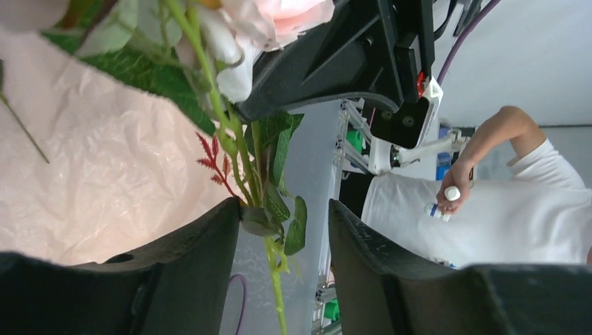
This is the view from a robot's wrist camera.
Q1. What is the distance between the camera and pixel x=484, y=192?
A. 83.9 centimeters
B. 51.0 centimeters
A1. A. 83.9 centimeters

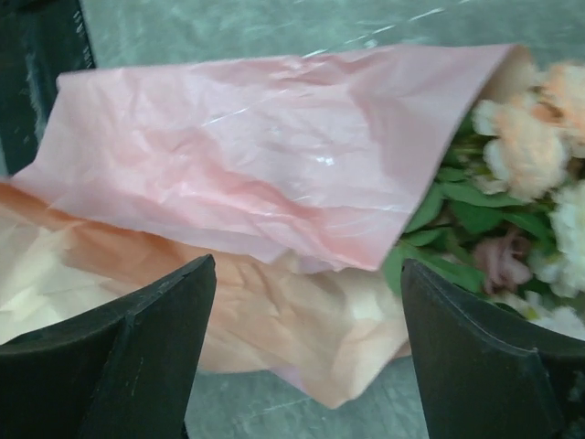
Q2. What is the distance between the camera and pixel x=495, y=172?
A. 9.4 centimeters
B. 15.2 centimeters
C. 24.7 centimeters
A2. C. 24.7 centimeters

